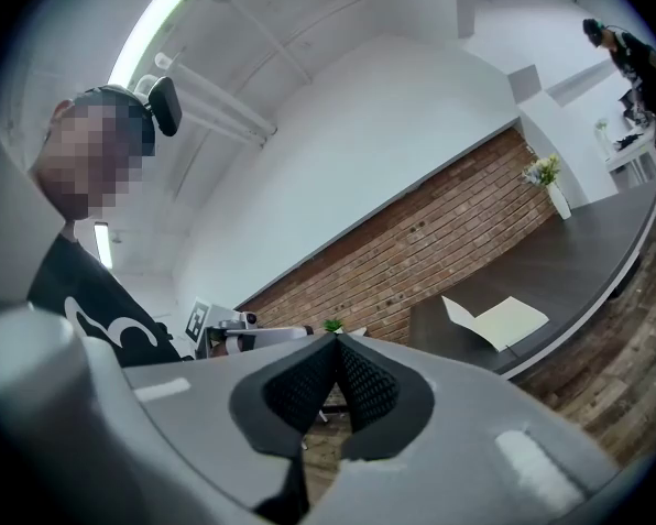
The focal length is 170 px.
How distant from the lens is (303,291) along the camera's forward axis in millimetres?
1400

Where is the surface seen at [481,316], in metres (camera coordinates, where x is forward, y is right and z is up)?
(0.397, 0.484, -0.178)

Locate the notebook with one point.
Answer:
(496, 321)

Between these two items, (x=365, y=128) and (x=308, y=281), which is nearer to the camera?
(x=365, y=128)

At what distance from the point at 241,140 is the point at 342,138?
3.197 ft

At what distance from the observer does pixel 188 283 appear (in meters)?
2.41

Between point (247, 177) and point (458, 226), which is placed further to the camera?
point (247, 177)

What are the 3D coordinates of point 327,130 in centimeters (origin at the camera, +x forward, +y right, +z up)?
(109.1, -1.6, 103.3)

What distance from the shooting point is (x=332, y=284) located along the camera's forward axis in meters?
1.26

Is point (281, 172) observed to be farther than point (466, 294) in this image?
Yes

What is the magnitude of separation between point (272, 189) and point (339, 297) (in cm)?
108.2

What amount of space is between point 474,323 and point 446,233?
67.4 centimetres

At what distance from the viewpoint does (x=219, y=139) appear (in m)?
1.39

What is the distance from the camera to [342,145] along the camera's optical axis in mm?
1038

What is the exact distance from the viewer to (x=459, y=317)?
35.1cm

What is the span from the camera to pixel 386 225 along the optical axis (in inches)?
41.34

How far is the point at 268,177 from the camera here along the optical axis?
1.39m

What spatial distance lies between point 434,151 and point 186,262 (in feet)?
11.75
